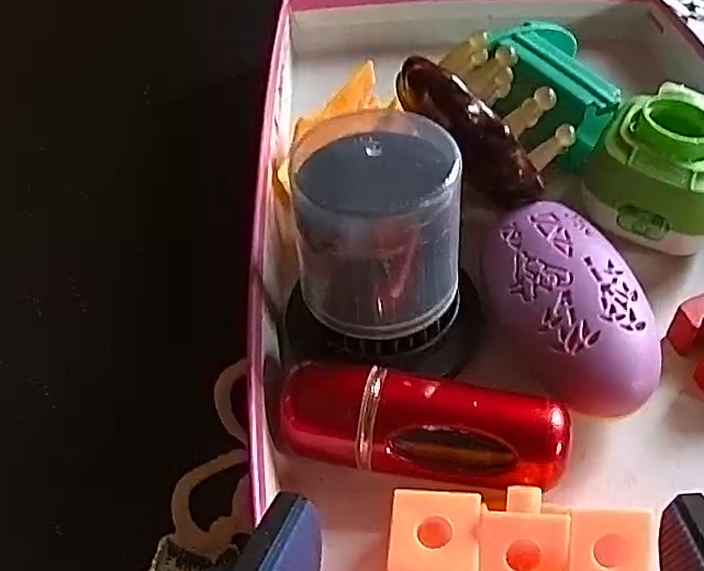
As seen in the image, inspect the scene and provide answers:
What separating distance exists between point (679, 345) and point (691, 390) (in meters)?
0.015

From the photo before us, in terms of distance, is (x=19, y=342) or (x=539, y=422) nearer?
(x=539, y=422)

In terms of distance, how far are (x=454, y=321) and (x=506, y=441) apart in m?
0.046

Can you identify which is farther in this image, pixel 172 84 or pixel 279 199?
pixel 172 84

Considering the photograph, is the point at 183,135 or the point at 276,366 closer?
the point at 276,366

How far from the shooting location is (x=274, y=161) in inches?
9.12

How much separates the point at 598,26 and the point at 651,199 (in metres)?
0.153

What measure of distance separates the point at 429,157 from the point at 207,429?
0.325 feet

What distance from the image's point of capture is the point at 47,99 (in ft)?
1.046

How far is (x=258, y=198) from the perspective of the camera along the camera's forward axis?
0.673 ft

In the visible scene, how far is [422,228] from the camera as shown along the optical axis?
0.154 m

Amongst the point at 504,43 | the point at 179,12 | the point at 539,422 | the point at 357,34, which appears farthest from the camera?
the point at 179,12

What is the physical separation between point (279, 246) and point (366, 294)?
0.059 m

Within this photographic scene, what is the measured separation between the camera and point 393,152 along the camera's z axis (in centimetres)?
15.9

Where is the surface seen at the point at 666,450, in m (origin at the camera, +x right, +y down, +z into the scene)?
(0.086, 0.046, 0.169)

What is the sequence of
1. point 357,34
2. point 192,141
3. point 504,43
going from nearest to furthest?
1. point 504,43
2. point 192,141
3. point 357,34

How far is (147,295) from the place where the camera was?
22.6 centimetres

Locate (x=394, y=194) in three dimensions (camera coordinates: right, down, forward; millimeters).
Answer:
(9, -20, 152)

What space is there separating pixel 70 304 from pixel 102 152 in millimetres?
85

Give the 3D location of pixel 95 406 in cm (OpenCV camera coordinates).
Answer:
(-8.1, 3.6, 19.8)

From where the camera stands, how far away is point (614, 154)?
0.667ft

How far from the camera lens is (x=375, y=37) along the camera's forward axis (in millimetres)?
312

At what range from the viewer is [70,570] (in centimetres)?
16.4
